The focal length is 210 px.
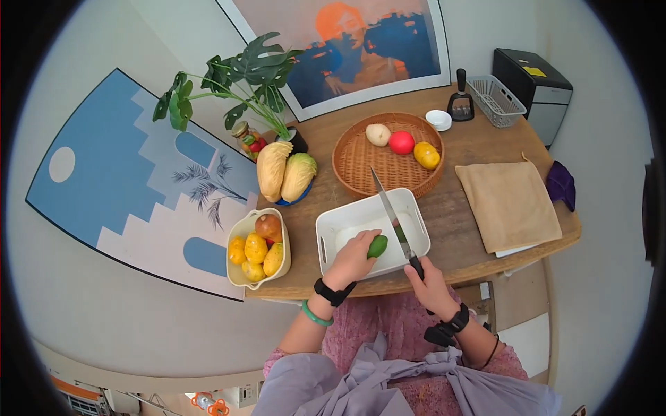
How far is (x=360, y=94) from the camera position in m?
0.78

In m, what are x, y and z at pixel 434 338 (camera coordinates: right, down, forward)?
(0.189, 0.237, 0.318)

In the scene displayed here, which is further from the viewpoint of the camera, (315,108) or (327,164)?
(315,108)

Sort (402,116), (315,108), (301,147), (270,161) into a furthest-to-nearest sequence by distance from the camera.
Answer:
(315,108), (301,147), (402,116), (270,161)

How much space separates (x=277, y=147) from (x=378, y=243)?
0.40 meters

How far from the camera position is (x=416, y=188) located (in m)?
0.52

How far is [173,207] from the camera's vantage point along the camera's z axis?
487 millimetres

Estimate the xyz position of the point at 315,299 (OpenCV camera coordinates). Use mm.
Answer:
(-33, 158, 367)

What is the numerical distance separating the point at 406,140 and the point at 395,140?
3.3cm

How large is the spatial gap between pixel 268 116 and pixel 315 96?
0.928ft

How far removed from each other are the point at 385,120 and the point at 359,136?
11.1cm

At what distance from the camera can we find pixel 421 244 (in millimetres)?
505

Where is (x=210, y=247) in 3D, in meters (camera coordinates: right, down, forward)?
(-0.373, 0.105, 0.563)

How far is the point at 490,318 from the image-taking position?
774mm

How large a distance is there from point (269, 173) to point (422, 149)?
1.457ft

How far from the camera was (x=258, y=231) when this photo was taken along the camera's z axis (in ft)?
1.75

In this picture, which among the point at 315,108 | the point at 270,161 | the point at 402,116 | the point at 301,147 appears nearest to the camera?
the point at 270,161

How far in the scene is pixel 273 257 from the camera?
55.0 cm

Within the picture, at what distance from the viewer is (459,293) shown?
920 millimetres

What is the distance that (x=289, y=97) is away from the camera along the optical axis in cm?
79.2

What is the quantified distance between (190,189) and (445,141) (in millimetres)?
805

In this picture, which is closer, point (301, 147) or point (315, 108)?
point (301, 147)

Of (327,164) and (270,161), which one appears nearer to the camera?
(270,161)
